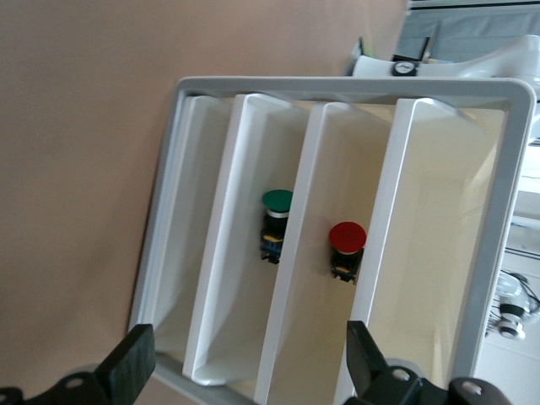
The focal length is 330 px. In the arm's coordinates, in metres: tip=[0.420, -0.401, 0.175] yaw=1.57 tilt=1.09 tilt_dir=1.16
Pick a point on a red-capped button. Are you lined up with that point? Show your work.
Red-capped button: at (346, 245)
Where the gripper would land, going straight down: (49, 238)
Gap right in the picture ≈ 0.188 m
Gap up in the picture ≈ -0.059 m
Picture right, in the arm's axes = (cos(yaw), sin(yaw)) = (cos(1.57), sin(1.57)) = (0.001, 1.000)
Picture up, in the arm's axes = (-sin(yaw), cos(yaw)) = (-1.000, 0.001)
Move = gap right * picture right + gap up * picture up = 0.188 * (0.001, 1.000) + (-0.059) * (-1.000, 0.001) = (0.059, 0.188) m
New position = tip + move = (0.420, -0.401) + (0.059, 0.188) = (0.479, -0.213) m
Distance to move = sqrt(0.059^2 + 0.188^2) = 0.197 m
Lined up (within 0.02 m)? 0.197 >= 0.02, so no
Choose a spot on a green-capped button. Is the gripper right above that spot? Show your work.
Green-capped button: at (276, 221)
Where the gripper would land, going straight down: (49, 238)
Gap right in the picture ≈ 0.162 m
Gap up in the picture ≈ -0.035 m (measured parallel to the ground, though from here the point appears above the landing spot)
Picture right, in the arm's axes = (cos(yaw), sin(yaw)) = (cos(1.57), sin(1.57)) = (0.001, 1.000)
Picture up, in the arm's axes = (-sin(yaw), cos(yaw)) = (-1.000, 0.001)
Move = gap right * picture right + gap up * picture up = 0.162 * (0.001, 1.000) + (-0.035) * (-1.000, 0.001) = (0.035, 0.162) m
New position = tip + move = (0.420, -0.401) + (0.035, 0.162) = (0.455, -0.239) m
Distance to move = sqrt(0.035^2 + 0.162^2) = 0.166 m
Lined up (within 0.02 m)? 0.166 >= 0.02, so no
